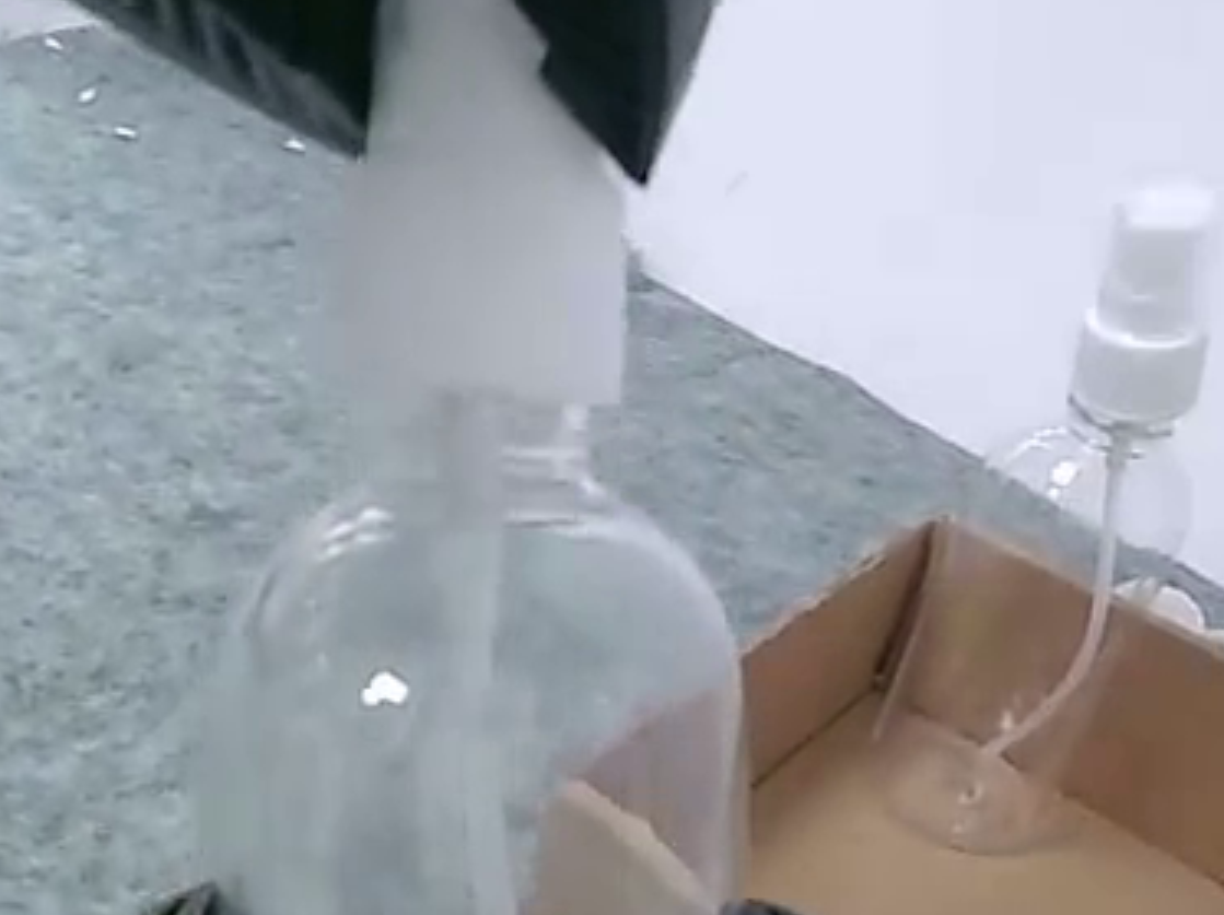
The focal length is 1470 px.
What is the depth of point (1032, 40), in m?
0.48
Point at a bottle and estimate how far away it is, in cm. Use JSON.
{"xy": [986, 716], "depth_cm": 37.1}
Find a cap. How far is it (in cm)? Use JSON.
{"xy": [1146, 326], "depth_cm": 29.9}
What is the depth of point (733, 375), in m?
0.54
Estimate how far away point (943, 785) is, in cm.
37.0
